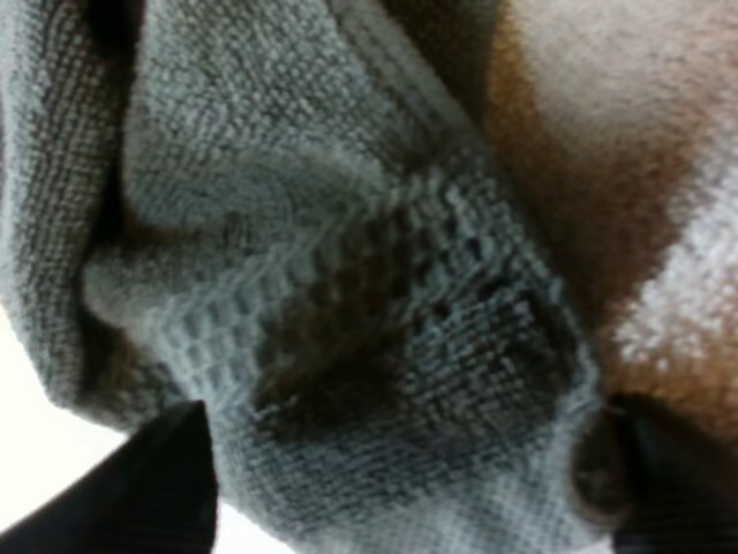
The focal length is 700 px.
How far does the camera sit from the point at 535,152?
12.0 centimetres

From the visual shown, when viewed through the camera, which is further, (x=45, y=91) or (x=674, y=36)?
(x=45, y=91)

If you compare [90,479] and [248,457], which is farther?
[248,457]

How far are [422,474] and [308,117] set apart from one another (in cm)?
6.5

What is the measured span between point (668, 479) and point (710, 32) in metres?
0.062

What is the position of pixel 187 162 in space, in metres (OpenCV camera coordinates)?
(-0.034, -0.023, 0.128)

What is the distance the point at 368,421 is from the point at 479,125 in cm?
5.6

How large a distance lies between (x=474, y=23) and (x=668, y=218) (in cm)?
4.5

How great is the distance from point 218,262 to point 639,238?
2.81 inches

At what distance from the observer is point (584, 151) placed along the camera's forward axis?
0.115m

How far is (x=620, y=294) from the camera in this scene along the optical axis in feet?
0.380

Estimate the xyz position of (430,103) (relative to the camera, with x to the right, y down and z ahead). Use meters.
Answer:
(0.008, -0.029, 0.110)

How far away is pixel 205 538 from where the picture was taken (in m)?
0.116

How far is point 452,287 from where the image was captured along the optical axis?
0.376 ft

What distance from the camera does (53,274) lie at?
14.0cm

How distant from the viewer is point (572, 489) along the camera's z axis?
0.378 feet

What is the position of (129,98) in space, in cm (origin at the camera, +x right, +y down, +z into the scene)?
(-4.6, -3.5, 13.1)

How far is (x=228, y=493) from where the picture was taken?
5.18 inches

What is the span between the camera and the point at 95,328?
0.479ft
